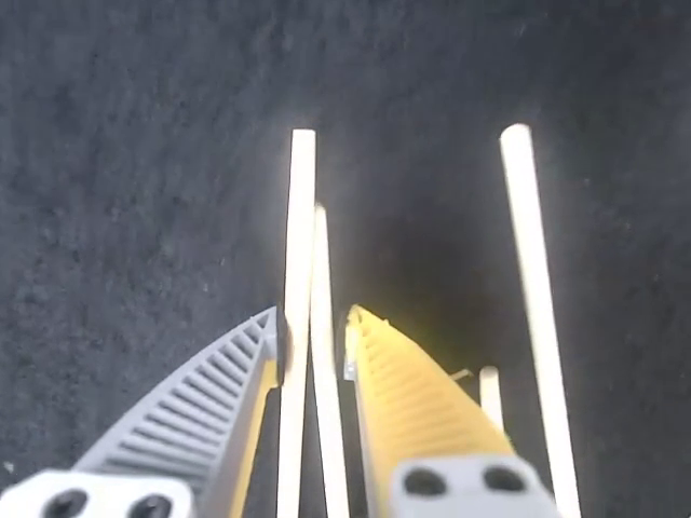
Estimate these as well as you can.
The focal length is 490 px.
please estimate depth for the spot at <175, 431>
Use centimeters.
8.8 centimeters
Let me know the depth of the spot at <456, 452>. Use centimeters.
8.3 centimeters
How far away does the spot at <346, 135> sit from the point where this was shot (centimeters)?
10.0 centimeters
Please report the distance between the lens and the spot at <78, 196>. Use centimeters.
10.4 centimeters
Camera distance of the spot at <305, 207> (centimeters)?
10.5 centimeters
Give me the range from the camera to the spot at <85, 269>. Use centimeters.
10.9 centimeters
